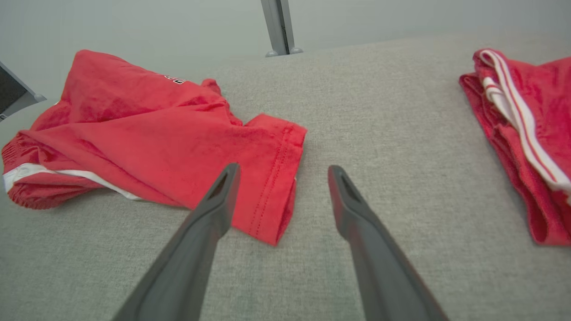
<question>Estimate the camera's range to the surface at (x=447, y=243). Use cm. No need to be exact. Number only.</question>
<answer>13</answer>
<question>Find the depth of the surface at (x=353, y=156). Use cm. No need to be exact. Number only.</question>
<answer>18</answer>
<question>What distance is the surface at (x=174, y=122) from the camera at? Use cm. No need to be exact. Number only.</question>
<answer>19</answer>
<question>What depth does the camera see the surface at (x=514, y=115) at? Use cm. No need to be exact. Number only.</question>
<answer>16</answer>
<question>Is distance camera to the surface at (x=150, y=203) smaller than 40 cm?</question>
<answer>yes</answer>
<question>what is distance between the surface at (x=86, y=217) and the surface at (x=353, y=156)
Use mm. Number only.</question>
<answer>244</answer>
